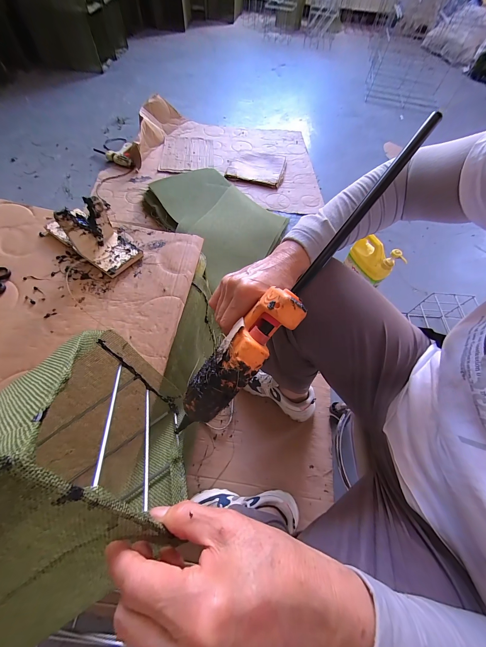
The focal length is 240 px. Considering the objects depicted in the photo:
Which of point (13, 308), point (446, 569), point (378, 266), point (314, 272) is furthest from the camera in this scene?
point (378, 266)

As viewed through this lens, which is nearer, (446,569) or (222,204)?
(446,569)

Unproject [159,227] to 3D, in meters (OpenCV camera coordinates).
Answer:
(-0.333, -0.384, 0.958)

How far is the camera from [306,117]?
153.3cm

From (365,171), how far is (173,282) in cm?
160.6

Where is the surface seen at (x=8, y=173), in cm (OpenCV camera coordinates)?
(-108.3, -69.3, 110.6)

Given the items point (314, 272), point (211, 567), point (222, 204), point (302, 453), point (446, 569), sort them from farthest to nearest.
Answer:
point (222, 204)
point (302, 453)
point (446, 569)
point (314, 272)
point (211, 567)

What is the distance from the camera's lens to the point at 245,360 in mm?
218

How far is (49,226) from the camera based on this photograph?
0.49m

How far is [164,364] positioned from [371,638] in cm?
34.4

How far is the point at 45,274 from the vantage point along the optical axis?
1.485 feet

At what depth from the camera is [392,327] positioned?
1.162 feet

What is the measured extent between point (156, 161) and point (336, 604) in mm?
1518

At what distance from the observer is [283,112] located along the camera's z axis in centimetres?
155.9

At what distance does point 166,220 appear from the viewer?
94.1 cm

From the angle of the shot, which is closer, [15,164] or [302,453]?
[302,453]

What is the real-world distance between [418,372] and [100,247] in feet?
1.96

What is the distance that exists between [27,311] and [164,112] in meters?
1.44

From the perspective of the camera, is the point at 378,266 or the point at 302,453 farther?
the point at 378,266

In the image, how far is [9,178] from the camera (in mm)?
1095

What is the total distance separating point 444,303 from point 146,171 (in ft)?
4.56

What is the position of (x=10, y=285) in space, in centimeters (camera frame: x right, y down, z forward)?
(-42.0, -6.9, 43.4)

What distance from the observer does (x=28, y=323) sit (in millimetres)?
406
